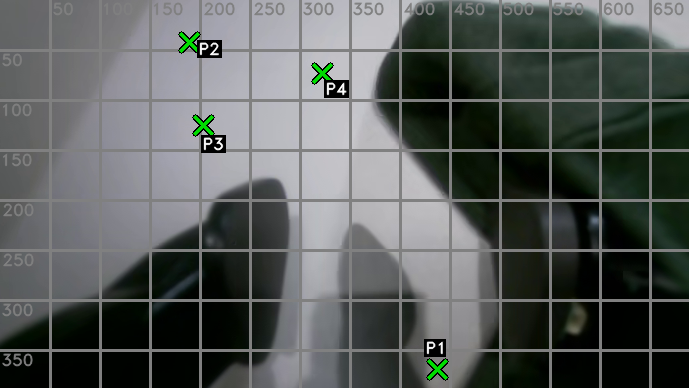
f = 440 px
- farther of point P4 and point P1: Point P4
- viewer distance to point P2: 18 centimetres
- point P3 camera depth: 17 centimetres
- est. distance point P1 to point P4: 10 centimetres
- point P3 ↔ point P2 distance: 3 centimetres
